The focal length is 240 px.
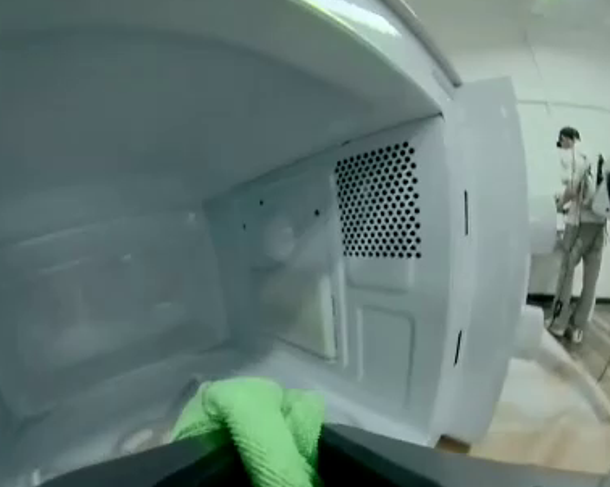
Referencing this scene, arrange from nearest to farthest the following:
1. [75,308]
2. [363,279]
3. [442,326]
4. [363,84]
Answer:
[363,84], [442,326], [363,279], [75,308]

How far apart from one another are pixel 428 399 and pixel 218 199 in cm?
25.3

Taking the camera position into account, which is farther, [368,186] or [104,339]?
[104,339]

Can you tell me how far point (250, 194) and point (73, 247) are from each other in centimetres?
18.8

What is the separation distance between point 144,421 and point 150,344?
0.11 metres

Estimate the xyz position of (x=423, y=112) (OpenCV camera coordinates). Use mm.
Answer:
(54, -62, 105)

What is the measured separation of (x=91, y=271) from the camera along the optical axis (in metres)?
0.20

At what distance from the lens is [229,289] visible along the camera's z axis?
0.893 ft

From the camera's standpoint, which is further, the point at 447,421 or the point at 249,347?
the point at 249,347

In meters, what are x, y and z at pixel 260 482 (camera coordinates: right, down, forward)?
(-0.014, 0.081, 0.057)

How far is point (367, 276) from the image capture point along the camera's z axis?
0.14 meters

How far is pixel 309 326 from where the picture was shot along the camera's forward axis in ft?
0.60

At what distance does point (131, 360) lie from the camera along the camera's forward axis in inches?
8.44

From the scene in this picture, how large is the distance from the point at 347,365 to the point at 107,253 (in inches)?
10.13

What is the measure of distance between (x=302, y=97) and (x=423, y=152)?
61mm

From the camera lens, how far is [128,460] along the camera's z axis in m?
0.04

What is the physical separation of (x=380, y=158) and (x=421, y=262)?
59mm

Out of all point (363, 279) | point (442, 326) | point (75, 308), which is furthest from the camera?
point (75, 308)

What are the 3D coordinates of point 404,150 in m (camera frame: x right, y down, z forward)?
(0.049, -0.048, 0.120)

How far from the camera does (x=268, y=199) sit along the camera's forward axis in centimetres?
20.0

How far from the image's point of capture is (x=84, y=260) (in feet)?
0.64

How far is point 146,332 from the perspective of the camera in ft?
0.76

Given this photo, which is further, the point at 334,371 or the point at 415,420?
the point at 334,371
